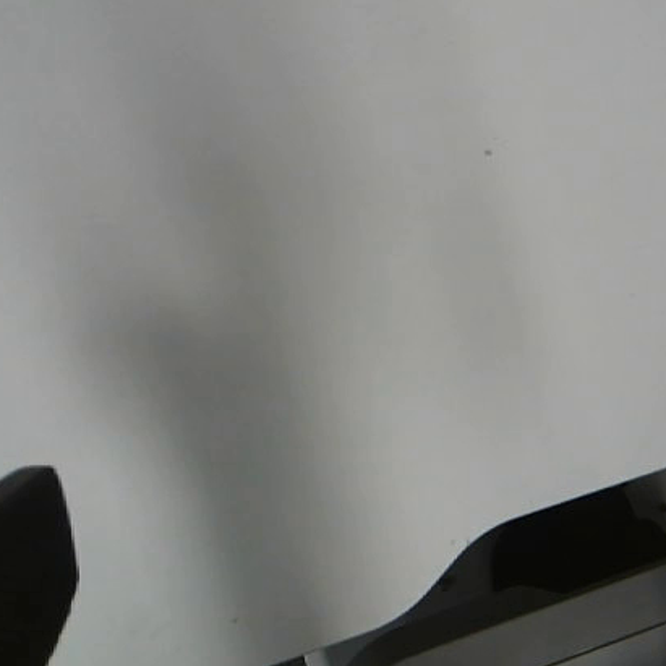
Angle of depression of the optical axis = 78 degrees
